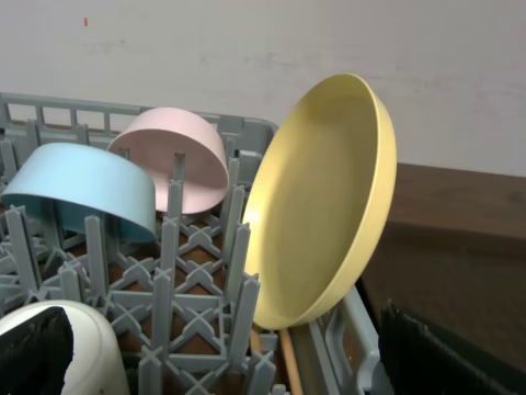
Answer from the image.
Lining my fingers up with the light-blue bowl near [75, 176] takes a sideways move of ten centimetres to the left.
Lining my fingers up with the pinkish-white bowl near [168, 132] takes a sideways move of five centimetres to the left.
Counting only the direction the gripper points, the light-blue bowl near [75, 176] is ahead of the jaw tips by fifteen centimetres.
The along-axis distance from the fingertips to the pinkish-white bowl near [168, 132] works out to twenty-four centimetres.
